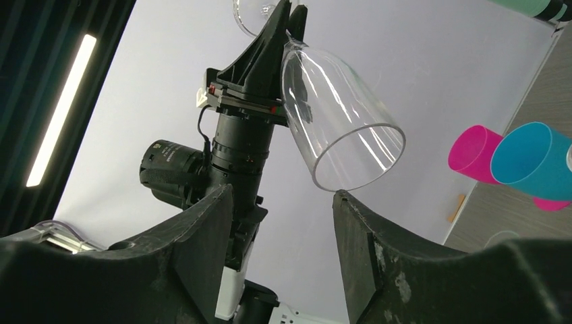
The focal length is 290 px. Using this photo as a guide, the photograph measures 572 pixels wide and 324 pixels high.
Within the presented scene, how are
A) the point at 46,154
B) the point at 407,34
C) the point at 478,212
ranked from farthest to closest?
1. the point at 46,154
2. the point at 407,34
3. the point at 478,212

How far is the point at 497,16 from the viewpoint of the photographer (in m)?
0.704

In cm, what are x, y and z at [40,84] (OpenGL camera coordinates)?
(-174.3, 55.2, -203.7)

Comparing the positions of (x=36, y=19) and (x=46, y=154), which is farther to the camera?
(x=46, y=154)

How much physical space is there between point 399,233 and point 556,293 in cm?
5.8

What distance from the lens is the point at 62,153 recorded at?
2.387 meters

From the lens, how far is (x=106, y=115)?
2.475 feet

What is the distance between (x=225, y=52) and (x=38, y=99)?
2104mm

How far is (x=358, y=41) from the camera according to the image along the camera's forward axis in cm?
71.4

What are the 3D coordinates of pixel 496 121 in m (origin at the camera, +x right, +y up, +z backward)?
(0.528, 0.104, -0.732)

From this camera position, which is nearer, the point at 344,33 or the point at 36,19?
the point at 344,33

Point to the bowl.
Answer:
(338, 122)

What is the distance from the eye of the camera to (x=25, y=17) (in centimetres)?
182.2

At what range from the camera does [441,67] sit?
719 mm

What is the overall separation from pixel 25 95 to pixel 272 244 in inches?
87.67

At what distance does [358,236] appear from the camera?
0.319 ft

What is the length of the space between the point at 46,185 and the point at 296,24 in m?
2.908

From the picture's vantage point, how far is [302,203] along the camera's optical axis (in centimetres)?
75.5
